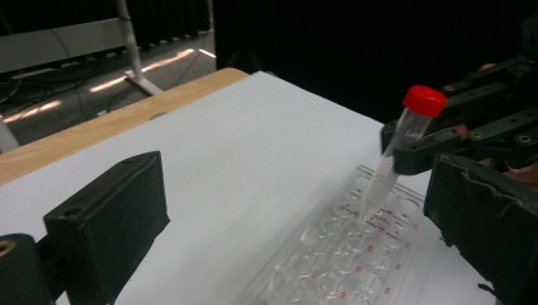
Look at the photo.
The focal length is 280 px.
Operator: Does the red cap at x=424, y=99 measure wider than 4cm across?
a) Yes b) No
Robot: b)
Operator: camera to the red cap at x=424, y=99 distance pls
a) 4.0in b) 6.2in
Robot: b)
